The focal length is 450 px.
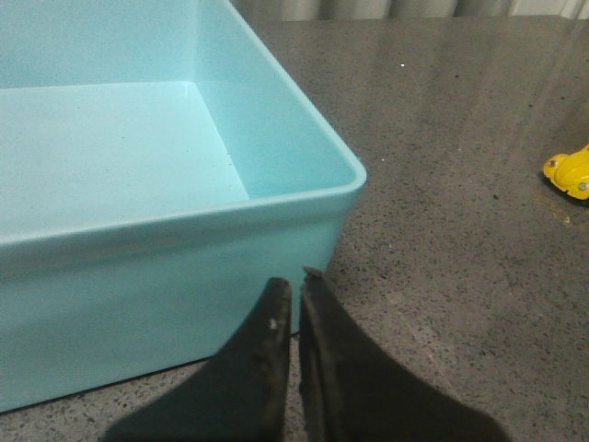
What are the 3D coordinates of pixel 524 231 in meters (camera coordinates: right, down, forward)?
(0.163, 0.021, 0.325)

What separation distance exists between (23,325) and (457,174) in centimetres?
31.8

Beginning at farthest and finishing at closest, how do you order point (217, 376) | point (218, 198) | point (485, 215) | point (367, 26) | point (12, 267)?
point (367, 26) → point (485, 215) → point (218, 198) → point (12, 267) → point (217, 376)

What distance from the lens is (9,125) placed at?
336mm

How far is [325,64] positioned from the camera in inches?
19.98

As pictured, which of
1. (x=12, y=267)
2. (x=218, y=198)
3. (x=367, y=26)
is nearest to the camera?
(x=12, y=267)

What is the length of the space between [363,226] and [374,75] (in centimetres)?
25.3

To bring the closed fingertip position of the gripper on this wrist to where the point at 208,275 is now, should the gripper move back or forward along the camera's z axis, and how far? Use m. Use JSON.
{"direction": "forward", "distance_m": 0.054}

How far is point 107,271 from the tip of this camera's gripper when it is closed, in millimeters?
71

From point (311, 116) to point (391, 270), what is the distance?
12.0 centimetres

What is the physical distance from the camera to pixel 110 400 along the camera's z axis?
0.199m

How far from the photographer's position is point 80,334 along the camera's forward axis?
0.546ft

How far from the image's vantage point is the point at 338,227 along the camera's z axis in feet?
0.597

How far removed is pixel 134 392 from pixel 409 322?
14.3 centimetres

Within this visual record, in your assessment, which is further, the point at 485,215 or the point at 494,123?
the point at 494,123

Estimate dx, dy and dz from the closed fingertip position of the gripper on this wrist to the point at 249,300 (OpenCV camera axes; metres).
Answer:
(-0.019, 0.008, 0.075)

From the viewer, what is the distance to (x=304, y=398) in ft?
0.307

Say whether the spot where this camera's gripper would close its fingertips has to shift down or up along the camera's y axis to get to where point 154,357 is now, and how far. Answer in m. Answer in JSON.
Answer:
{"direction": "down", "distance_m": 0.033}

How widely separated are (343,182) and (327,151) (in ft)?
0.063

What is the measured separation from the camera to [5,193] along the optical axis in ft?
0.925

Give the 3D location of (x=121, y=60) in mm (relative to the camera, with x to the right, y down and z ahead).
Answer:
(-150, -123, 394)

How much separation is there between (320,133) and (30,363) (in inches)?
5.66

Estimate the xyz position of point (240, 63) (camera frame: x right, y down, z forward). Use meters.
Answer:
(-0.035, -0.090, 0.296)

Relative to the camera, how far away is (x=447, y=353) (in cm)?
23.9

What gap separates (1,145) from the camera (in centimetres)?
31.6

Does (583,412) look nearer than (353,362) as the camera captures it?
No

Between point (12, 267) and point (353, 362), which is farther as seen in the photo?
point (12, 267)
